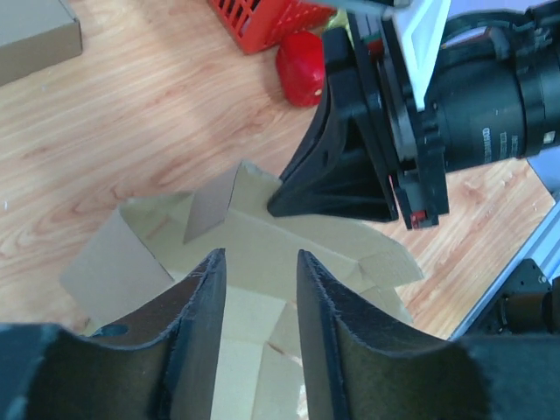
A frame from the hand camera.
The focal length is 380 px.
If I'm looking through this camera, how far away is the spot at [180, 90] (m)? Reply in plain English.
The spot at [180, 90] appears at a camera distance of 0.433 metres.

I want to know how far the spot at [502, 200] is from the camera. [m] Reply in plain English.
The range from the camera to the spot at [502, 200] is 0.605 metres.

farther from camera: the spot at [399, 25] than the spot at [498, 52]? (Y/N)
N

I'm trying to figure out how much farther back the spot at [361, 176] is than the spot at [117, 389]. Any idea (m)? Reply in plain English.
The difference in camera distance, the spot at [361, 176] minus the spot at [117, 389], is 0.156 metres.

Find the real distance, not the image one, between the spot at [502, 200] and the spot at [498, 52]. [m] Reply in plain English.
In the real scene, the spot at [502, 200] and the spot at [498, 52] are separated by 0.525 metres, point to point.

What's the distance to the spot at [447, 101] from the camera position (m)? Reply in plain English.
The range from the camera to the spot at [447, 101] is 0.156 metres.

